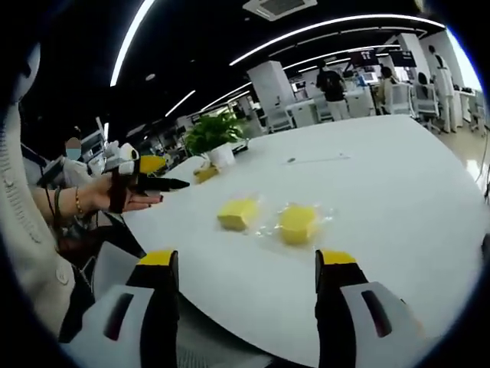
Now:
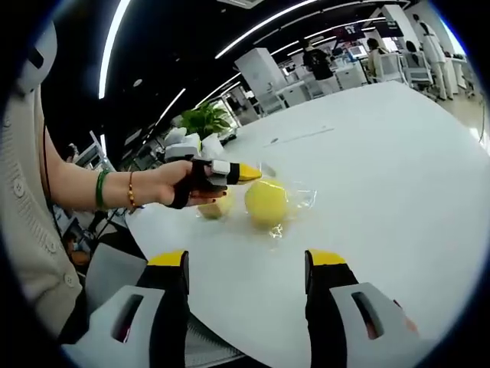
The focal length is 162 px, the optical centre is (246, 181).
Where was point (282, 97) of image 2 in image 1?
[290, 114]
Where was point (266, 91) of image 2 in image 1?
[275, 105]
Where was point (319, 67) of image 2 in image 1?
[333, 89]
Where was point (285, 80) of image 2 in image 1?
[294, 96]
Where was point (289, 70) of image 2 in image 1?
[298, 86]
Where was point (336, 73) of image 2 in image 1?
[346, 96]
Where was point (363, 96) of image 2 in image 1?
[375, 127]
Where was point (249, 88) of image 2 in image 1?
[258, 99]
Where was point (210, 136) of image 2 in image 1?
[224, 145]
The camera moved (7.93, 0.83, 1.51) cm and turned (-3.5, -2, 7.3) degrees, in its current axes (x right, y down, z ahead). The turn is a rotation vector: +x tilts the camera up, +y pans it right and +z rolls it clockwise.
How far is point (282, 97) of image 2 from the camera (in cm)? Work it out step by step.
Same point in image 1: (290, 114)
Lens distortion: too large to triangulate
Depth ≈ 293.1 cm
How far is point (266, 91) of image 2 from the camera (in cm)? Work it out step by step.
Same point in image 1: (275, 105)
Lens distortion: too large to triangulate
Depth ≈ 481.0 cm
